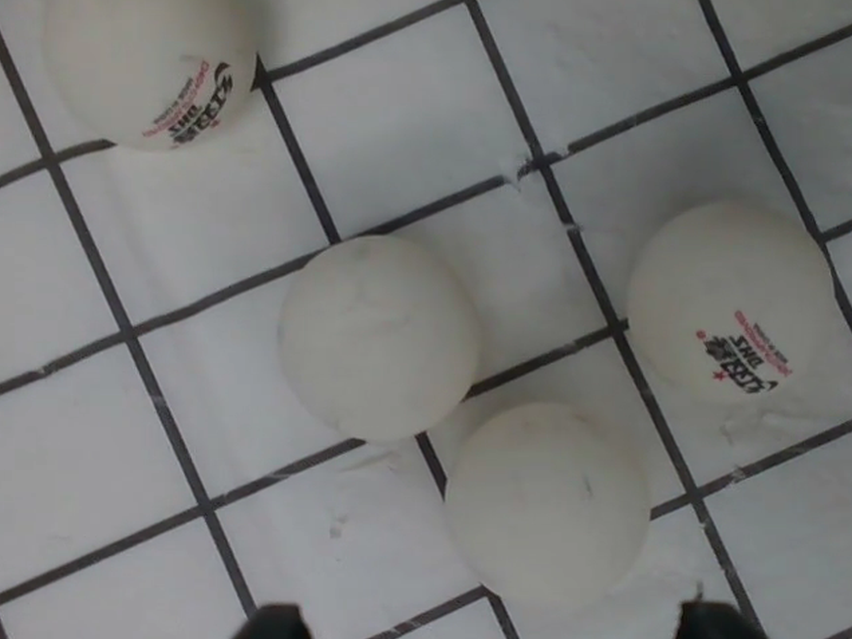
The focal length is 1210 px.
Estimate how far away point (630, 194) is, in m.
0.263
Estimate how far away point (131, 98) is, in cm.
22.7
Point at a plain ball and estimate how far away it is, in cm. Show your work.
Pixel: (378, 315)
Edge pixels: (333, 248), (424, 430)
Apparent span = √((424 − 333)² + (430 − 248)²) = 203 px
Real span ≈ 3.8 cm
Distance = focal length × real span ÷ apparent span = 1210 × 3.8 ÷ 203 = 22.7 cm
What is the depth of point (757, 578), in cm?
25.8
